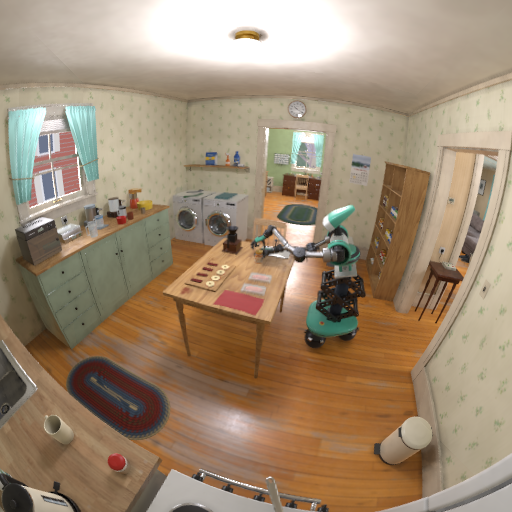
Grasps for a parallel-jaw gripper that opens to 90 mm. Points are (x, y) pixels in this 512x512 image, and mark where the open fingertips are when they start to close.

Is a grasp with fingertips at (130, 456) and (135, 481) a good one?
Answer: No

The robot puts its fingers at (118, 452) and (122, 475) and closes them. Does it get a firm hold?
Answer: Yes

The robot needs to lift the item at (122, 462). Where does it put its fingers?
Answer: [[113, 473], [125, 455]]

